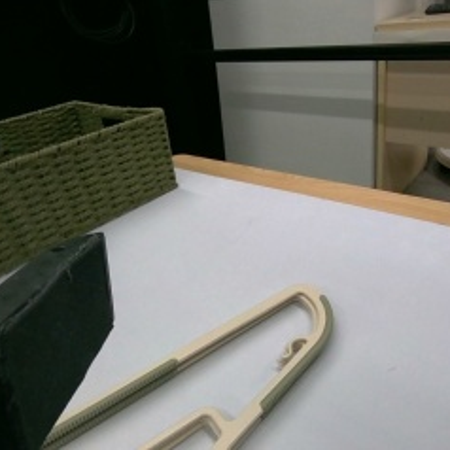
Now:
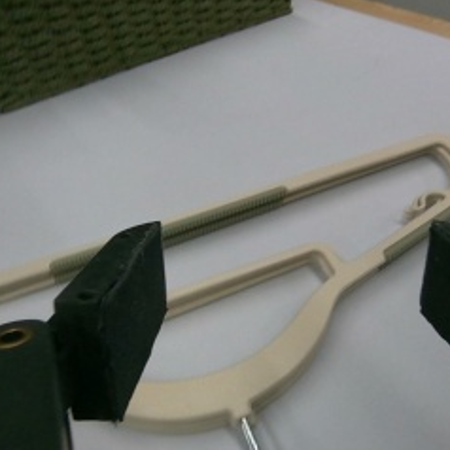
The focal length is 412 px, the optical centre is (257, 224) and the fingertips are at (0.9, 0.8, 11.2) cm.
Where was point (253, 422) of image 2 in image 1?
out of view
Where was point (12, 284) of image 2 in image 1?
out of view
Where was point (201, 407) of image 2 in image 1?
out of view
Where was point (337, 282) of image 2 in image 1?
[224, 442]
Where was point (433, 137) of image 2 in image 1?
[295, 287]
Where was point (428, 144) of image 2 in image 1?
[291, 295]
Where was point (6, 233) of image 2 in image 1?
out of view
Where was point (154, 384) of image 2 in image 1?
out of view
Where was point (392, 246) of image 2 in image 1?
[267, 397]
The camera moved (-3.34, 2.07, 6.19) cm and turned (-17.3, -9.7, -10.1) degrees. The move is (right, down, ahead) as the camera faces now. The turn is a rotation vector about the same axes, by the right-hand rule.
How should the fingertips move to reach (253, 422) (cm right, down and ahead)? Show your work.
Same point in image 1: out of view, so can't triangulate
Depth by eye ≈ 17.6 cm
Right of the camera = (x − centre x) × depth / focal length = (253 − 257) × 17.6 / 412 = -0.2 cm
Down from the camera = (y − centre y) × depth / focal length = (422 − 224) × 17.6 / 412 = 8.5 cm
Offset = (right, down, depth) − fingertips = (-0.2, 8.5, 17.6) − (0.9, 0.8, 11.2) = (-1.1, 7.7, 6.4) cm
Between the fingers? no
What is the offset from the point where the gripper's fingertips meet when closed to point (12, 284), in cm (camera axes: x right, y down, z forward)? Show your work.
Same point in image 1: out of view, so can't triangulate
Depth by eye ≈ 23.4 cm
Right of the camera ≈ -14.1 cm
Down from the camera ≈ 3.5 cm
Offset = (right, down, depth) − fingertips = (-14.1, 3.5, 23.4) − (0.9, 0.8, 11.2) = (-15.0, 2.7, 12.2) cm
Between the fingers? no
